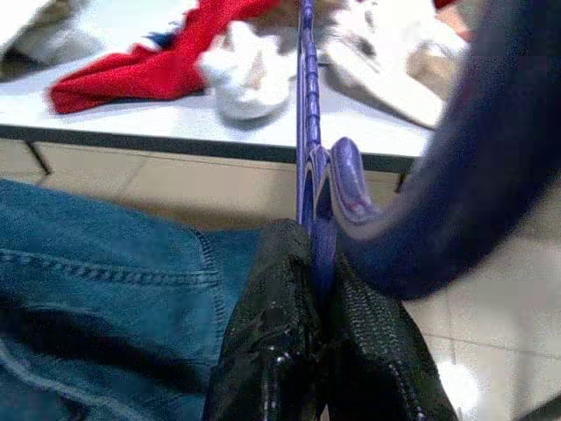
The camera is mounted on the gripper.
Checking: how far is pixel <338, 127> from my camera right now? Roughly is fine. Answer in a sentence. It's about 286 millimetres away.
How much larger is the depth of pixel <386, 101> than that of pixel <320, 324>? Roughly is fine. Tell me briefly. 222 millimetres.
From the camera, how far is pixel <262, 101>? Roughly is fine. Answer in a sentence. It's roughly 287 millimetres from the lens.
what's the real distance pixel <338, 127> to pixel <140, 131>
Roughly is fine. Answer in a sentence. It comes to 169 millimetres.
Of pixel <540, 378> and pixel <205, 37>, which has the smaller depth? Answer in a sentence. Pixel <205, 37> is closer to the camera.
